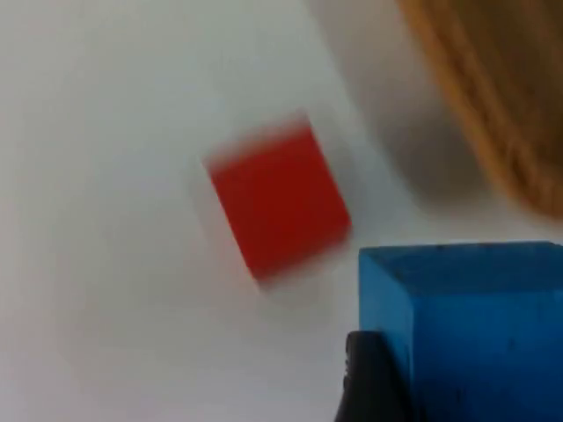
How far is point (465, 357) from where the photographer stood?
92mm

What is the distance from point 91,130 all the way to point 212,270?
0.310ft

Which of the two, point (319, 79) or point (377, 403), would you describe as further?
point (319, 79)

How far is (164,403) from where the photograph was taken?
0.844 feet

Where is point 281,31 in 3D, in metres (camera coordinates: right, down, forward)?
(-0.002, -0.097, 0.277)

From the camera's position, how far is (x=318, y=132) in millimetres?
273

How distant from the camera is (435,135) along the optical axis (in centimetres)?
27.0

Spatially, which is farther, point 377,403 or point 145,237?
point 145,237

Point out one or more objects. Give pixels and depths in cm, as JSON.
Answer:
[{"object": "red cube", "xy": [280, 204], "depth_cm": 21.6}, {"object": "blue cube", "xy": [475, 326], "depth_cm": 9.2}]

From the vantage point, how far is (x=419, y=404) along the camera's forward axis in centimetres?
9.3

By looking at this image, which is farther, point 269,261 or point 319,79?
point 319,79

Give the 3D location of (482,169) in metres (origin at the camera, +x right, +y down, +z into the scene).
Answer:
(0.097, -0.025, 0.268)

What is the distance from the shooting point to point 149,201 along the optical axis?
27.1cm

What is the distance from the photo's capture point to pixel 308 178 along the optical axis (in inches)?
8.50

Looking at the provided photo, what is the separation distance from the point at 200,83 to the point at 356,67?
0.262 ft

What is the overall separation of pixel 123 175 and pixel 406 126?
14.4cm

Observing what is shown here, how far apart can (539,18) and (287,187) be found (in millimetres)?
151

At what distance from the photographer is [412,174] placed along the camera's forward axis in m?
0.268
